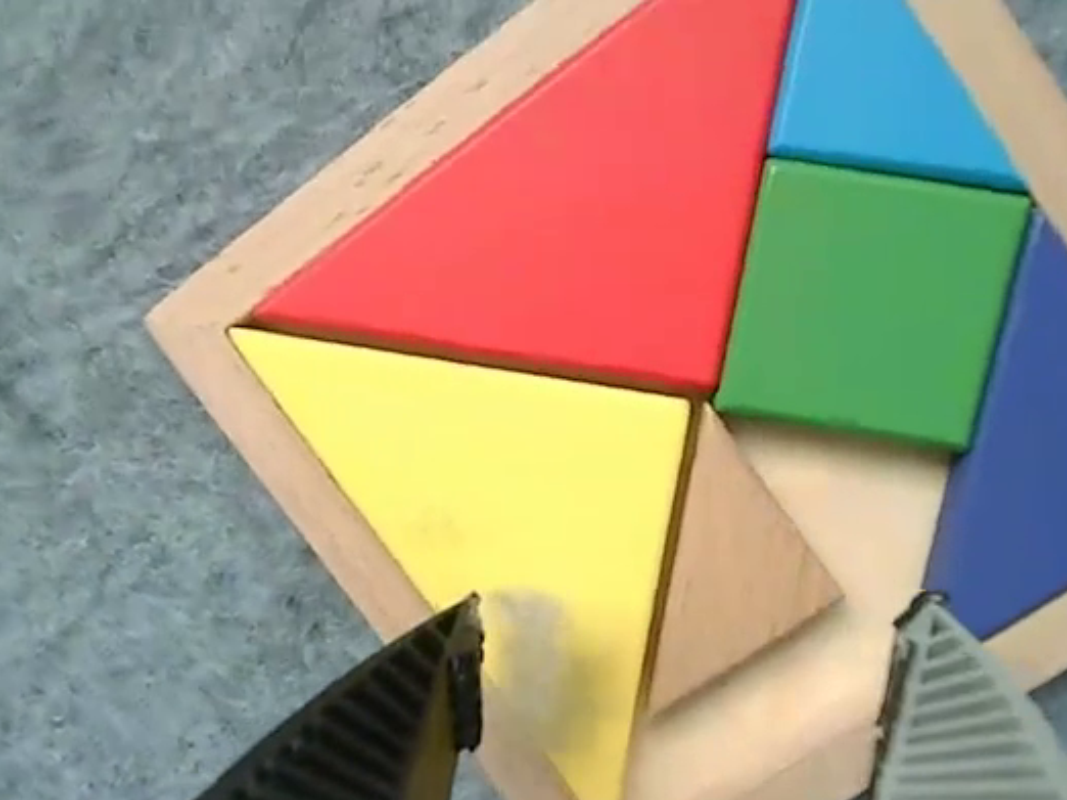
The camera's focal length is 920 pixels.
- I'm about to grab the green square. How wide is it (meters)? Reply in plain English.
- Around 0.035 meters, I'd say.
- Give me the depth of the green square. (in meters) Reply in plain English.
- Depth: 0.128 meters.
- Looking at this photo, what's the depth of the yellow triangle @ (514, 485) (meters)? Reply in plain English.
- Around 0.138 meters.
